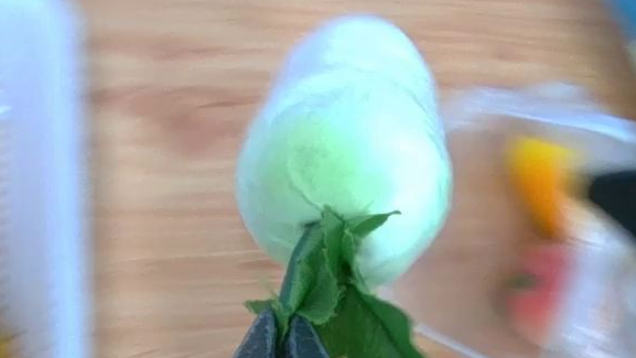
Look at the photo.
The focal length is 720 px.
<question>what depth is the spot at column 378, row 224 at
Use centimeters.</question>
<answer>15.3 cm.</answer>
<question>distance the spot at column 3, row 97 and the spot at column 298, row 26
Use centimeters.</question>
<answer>24.0 cm.</answer>
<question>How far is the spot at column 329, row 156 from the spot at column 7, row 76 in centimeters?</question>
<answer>32.1 cm.</answer>
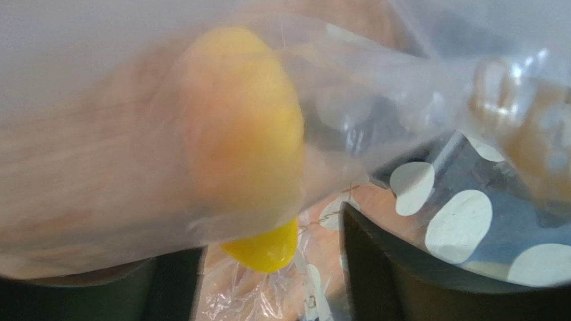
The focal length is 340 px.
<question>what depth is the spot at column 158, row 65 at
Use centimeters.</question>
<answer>16.9 cm.</answer>
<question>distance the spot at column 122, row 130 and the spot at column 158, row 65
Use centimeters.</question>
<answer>3.8 cm.</answer>
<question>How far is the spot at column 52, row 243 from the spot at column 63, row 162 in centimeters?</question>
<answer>3.5 cm.</answer>
